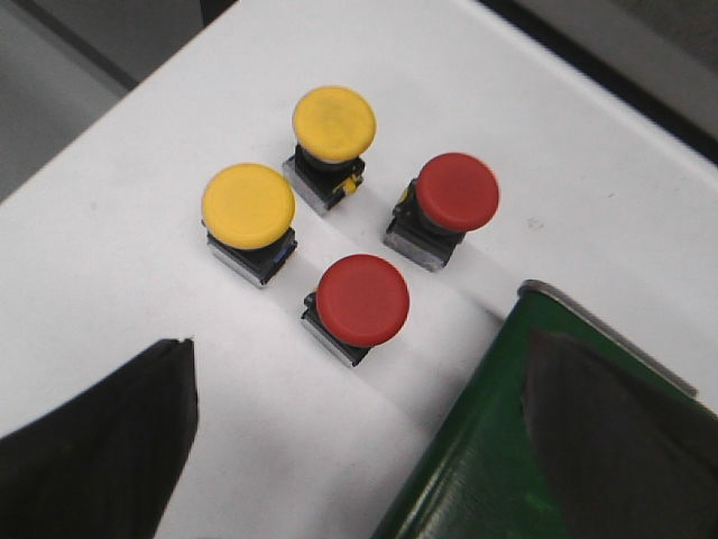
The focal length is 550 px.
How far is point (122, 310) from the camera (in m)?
0.28
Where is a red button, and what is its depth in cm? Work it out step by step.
Pixel: (362, 292)
Edge pixels: (316, 300), (408, 300)
Size in pixels = 408 - 316 = 92 px
True size ≈ 3.8 cm
Depth = focal length × true size / size in pixels = 550 × 3.8 / 92 = 22.7 cm
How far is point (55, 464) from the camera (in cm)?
6.5
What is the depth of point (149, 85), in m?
0.32
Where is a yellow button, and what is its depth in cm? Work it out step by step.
Pixel: (248, 201)
Edge pixels: (202, 206), (294, 206)
Size in pixels = 294 - 202 = 92 px
True size ≈ 3.7 cm
Depth = focal length × true size / size in pixels = 550 × 3.7 / 92 = 22.1 cm
